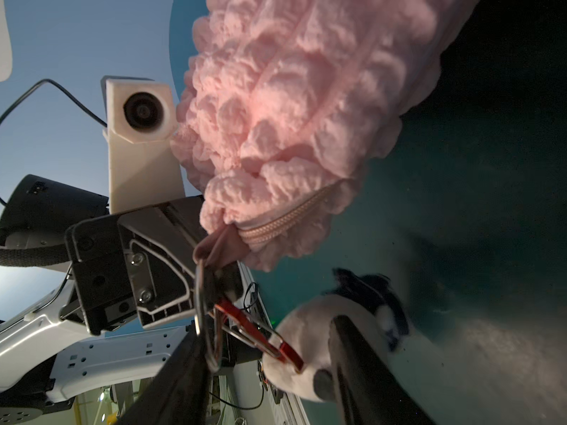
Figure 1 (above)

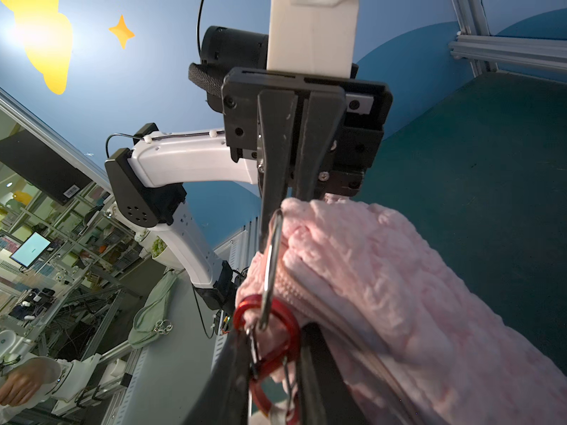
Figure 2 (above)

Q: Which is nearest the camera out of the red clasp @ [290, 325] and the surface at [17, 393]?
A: the red clasp @ [290, 325]
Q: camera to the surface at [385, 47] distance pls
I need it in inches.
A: 23.2 in
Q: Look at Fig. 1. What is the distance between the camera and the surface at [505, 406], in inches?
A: 5.4 in
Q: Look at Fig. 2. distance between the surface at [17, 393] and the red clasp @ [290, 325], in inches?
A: 44.2 in
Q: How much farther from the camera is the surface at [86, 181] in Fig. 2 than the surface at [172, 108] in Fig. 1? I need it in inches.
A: 24.6 in
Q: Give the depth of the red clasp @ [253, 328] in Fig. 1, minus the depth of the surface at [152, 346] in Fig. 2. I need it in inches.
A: -26.9 in
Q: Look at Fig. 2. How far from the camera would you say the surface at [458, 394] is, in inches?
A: 3.2 in
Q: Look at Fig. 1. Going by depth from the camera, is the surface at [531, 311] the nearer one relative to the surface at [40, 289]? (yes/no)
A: yes
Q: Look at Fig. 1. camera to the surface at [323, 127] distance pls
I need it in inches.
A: 2.9 in
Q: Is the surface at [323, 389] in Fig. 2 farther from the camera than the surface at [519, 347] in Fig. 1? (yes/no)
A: no
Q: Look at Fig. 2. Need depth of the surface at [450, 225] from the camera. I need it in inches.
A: 17.3 in
